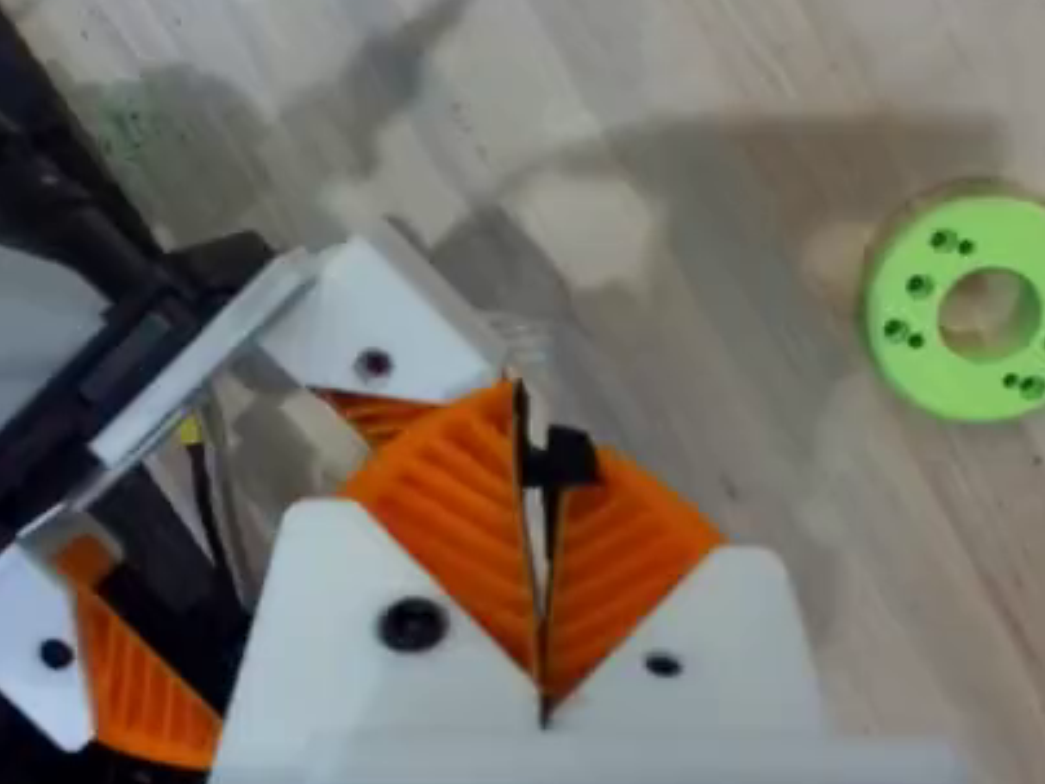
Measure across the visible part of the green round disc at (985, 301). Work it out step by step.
Physical size ≈ 8.8 cm
Opposite edges: (985, 195), (985, 420)
Size in the image = 420 − 195 = 225 px
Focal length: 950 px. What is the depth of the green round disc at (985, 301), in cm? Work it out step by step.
Distance = focal length × physical size ÷ size in the image = 950 × 8.8 ÷ 225 = 37.2 cm
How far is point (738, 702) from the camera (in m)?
0.125
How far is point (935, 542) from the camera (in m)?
0.408
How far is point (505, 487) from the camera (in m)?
0.172
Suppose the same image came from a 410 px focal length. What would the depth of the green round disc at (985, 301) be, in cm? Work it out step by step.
Distance = focal length × physical size ÷ size in the image = 410 × 8.8 ÷ 225 = 16.0 cm
